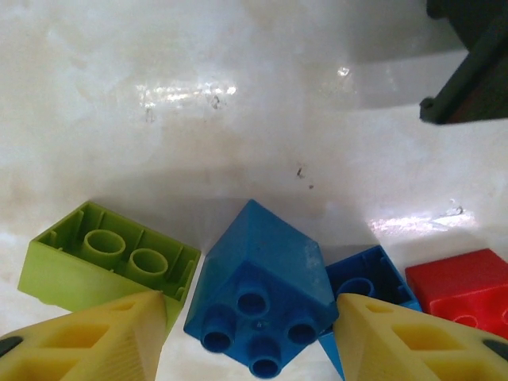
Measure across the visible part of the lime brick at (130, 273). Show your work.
Physical span ≈ 4.7 cm
Edge pixels: (33, 240), (186, 293)
Span in pixels = sqrt((186 - 33)^2 + (293 - 240)^2) = 162 px
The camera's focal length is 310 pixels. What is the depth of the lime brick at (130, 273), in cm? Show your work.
Depth = focal length * physical span / span in pixels = 310 * 4.7 / 162 = 9.0 cm
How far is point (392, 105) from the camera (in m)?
0.099
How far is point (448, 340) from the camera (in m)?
0.065
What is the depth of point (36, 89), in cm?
10.3
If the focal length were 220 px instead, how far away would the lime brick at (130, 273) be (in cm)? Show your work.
Depth = focal length * physical span / span in pixels = 220 * 4.7 / 162 = 6.4 cm
